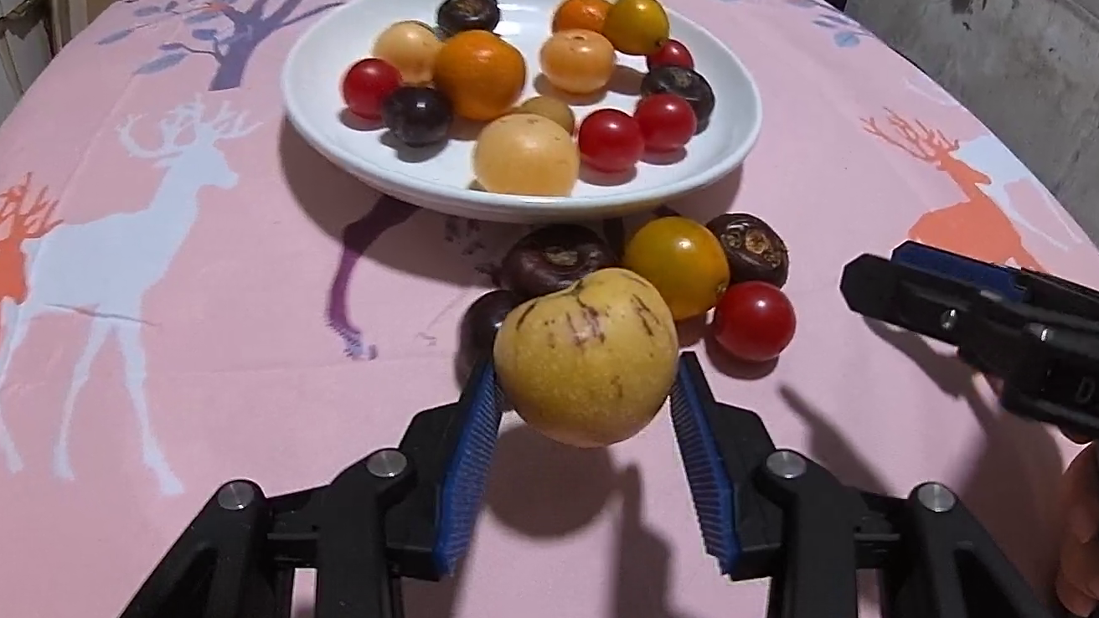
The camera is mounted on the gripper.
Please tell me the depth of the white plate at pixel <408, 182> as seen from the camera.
17.0 centimeters
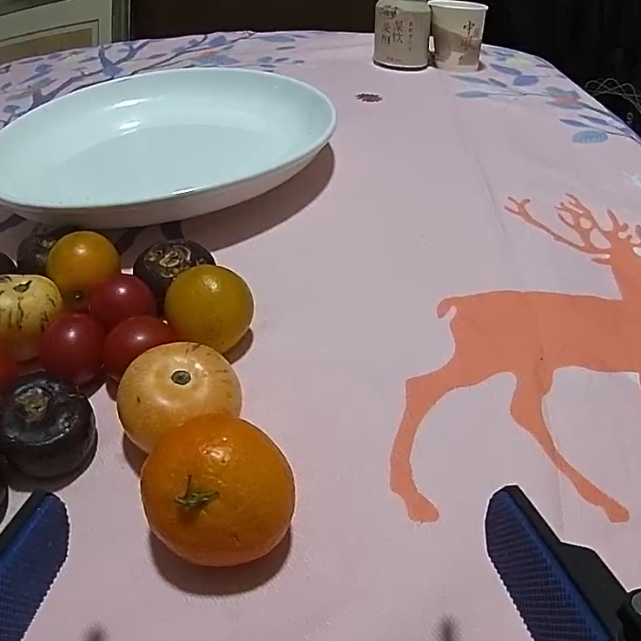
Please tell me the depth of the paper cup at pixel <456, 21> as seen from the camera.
50.6 centimeters
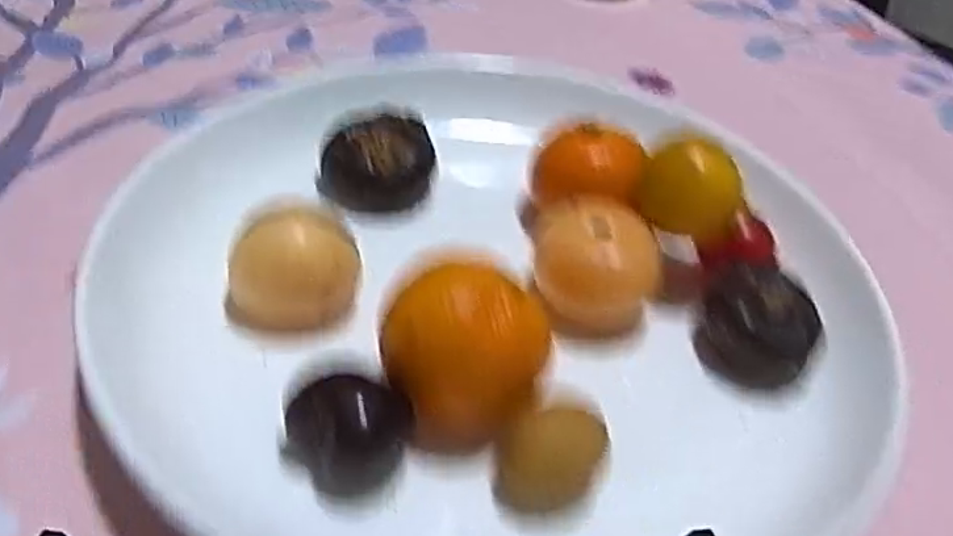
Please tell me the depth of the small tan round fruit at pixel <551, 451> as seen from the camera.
19.5 centimeters
